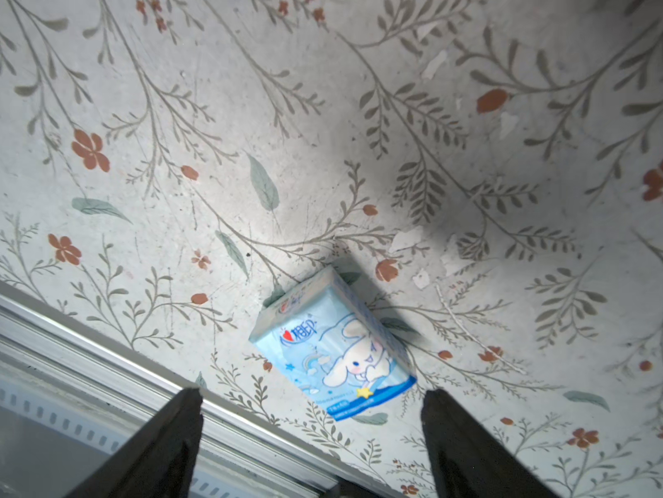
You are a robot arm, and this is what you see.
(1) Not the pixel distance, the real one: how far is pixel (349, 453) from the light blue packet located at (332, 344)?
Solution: Roughly 141 mm
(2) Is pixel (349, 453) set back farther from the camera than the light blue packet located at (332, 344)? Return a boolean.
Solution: True
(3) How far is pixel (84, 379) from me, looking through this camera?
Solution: Roughly 206 mm
